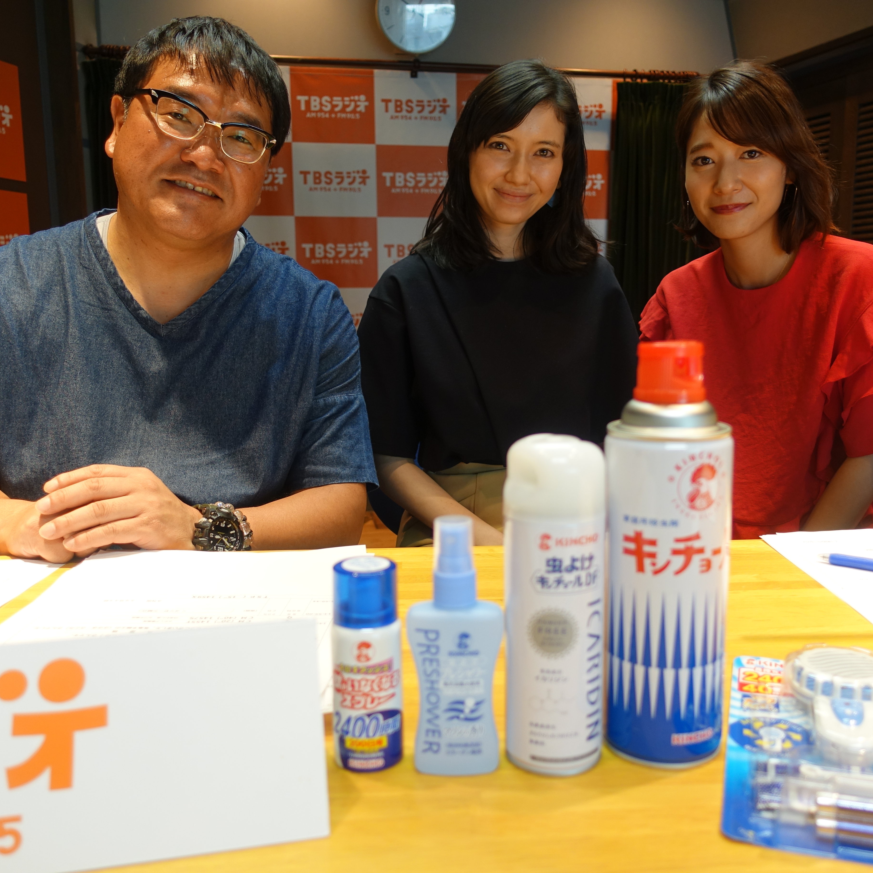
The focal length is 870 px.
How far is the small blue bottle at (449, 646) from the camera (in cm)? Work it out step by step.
Edge pixels: (454, 515), (454, 774)
Actual span ≈ 14.1 cm
Span in the image = 774 − 515 = 259 px
Distance = focal length × actual span ÷ span in the image = 870 × 14.1 ÷ 259 = 47.4 cm
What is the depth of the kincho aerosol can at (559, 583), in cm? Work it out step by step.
Edge pixels: (553, 434), (553, 775)
Actual span ≈ 18.8 cm
Span in the image = 775 − 434 = 341 px
Distance = focal length × actual span ÷ span in the image = 870 × 18.8 ÷ 341 = 48.0 cm
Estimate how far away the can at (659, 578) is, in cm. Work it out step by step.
Edge pixels: (666, 341), (666, 767)
Actual span ≈ 23.9 cm
Span in the image = 767 − 341 = 426 px
Distance = focal length × actual span ÷ span in the image = 870 × 23.9 ÷ 426 = 48.8 cm
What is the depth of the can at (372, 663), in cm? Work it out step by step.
Edge pixels: (365, 554), (369, 771)
Actual span ≈ 12.0 cm
Span in the image = √((369 − 365)² + (771 − 554)²) = 217 px
Distance = focal length × actual span ÷ span in the image = 870 × 12.0 ÷ 217 = 48.1 cm
